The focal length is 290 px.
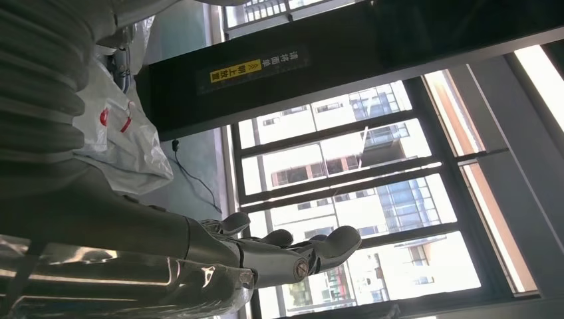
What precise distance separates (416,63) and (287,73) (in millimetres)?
195

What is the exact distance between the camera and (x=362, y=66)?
1.441 feet

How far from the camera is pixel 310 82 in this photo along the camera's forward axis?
0.447m

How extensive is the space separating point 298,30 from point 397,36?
0.157 meters

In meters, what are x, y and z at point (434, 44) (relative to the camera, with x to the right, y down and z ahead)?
(0.231, -0.180, 0.427)

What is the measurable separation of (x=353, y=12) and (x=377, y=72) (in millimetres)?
119

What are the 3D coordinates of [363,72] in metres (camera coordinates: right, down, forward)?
(0.126, -0.139, 0.436)

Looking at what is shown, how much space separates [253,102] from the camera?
0.457 metres

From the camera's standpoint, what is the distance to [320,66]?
1.480 ft

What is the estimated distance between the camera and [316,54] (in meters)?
0.458

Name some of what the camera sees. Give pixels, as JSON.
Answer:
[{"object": "package", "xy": [123, 135]}]

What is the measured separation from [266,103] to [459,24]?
1.040 ft

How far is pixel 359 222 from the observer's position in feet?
9.532

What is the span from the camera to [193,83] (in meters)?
0.489

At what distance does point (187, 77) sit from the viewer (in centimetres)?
49.5
